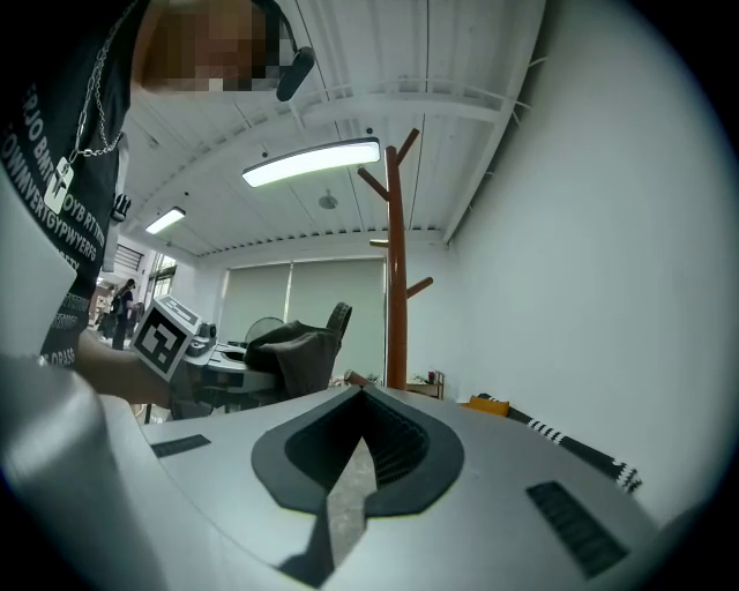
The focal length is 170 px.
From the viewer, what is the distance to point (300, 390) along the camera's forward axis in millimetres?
182

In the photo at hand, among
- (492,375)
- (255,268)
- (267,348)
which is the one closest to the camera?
(267,348)

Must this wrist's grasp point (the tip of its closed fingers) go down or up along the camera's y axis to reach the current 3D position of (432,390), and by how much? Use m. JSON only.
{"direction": "down", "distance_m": 1.134}

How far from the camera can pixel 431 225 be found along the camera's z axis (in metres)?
2.483

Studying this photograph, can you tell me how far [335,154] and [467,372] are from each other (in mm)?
2619

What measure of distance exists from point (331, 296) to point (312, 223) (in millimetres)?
1175

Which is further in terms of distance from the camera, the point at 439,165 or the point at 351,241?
the point at 351,241

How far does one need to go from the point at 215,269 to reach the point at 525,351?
504.5 centimetres

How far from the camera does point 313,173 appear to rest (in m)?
1.584

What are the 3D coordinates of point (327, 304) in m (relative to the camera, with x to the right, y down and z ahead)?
(-0.665, 0.098, 2.770)

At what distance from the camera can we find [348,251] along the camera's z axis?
279.5 centimetres

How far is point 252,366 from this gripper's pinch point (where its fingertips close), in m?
0.161

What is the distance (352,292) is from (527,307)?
7.365ft

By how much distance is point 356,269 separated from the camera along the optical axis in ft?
9.297

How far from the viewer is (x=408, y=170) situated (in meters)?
1.562

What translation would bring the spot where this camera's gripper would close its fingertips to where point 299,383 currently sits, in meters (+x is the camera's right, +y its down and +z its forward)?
(-0.072, 0.045, 0.075)

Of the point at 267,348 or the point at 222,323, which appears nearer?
the point at 267,348

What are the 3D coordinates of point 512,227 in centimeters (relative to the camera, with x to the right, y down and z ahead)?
(118.1, -57.9, 114.5)

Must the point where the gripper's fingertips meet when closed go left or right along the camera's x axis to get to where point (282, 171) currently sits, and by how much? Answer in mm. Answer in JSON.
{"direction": "left", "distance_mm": 698}

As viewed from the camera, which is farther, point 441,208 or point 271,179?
point 441,208

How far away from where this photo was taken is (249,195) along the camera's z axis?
176.3 centimetres

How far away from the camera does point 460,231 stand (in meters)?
2.232

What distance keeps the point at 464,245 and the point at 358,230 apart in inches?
62.50

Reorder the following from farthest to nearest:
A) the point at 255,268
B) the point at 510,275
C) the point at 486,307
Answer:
1. the point at 255,268
2. the point at 486,307
3. the point at 510,275

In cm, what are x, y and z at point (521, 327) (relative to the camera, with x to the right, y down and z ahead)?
(116.1, 22.2, 107.2)

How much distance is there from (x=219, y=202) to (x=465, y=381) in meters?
3.988

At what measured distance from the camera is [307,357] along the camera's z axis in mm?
187
